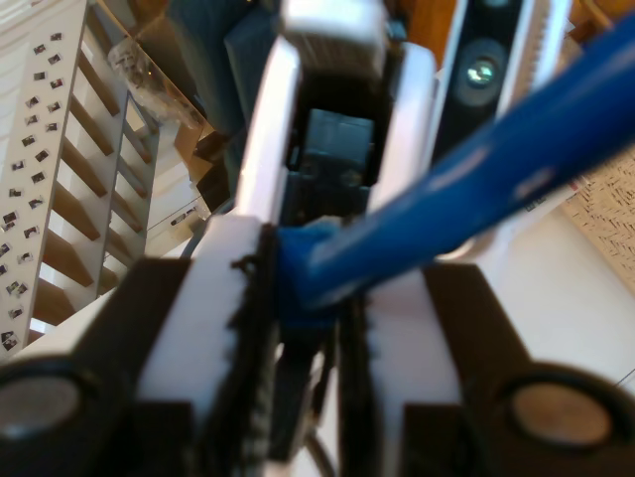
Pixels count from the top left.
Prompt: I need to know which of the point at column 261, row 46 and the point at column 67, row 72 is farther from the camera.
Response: The point at column 67, row 72

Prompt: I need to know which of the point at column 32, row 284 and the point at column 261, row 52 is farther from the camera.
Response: The point at column 32, row 284

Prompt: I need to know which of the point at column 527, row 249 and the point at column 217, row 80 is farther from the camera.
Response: The point at column 217, row 80

